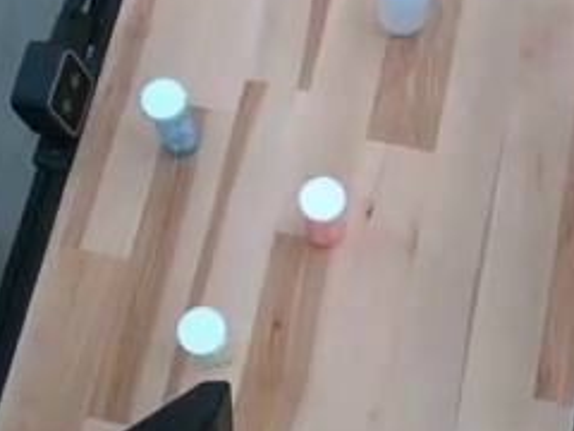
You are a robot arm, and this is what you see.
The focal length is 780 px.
what is distance between the spot at <460, 202> and the spot at <513, 278>
[1] 60 millimeters [2] 132 millimeters [3] 288 millimeters [4] 28 millimeters
[1] 60 millimeters
What distance is the spot at <448, 82> from the camera at?
[1] 1028 millimeters [2] 529 millimeters
[2] 529 millimeters
Along the viewing direction, how far away is the spot at <319, 281>?
[1] 1732 millimeters [2] 489 millimeters [3] 920 millimeters
[2] 489 millimeters
Checking: how far is the spot at <489, 410> from my camera right now?
[1] 821 millimeters [2] 456 millimeters [3] 1479 millimeters
[2] 456 millimeters
